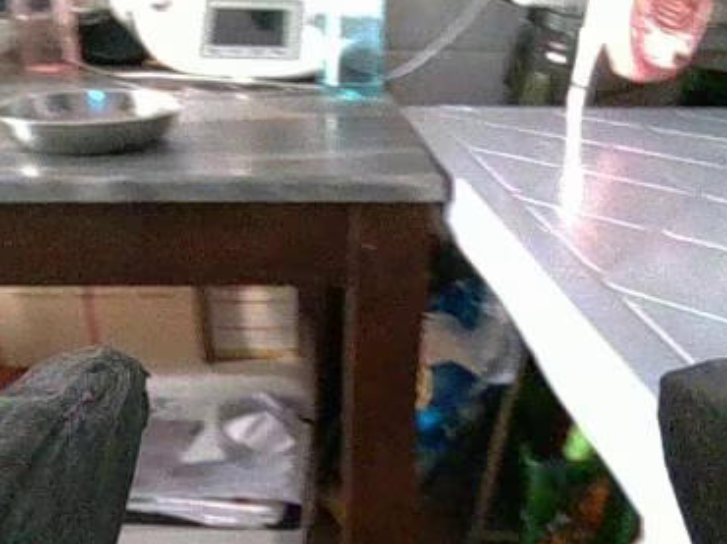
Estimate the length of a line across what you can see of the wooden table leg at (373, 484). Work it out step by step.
Actual span ≈ 6.7 cm
Opposite edges: (344, 483), (415, 486)
Span in pixels = √((415 - 344)² + (486 - 483)²) = 71 px
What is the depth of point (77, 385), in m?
0.083
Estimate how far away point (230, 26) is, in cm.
94.4
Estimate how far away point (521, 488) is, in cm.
117.8
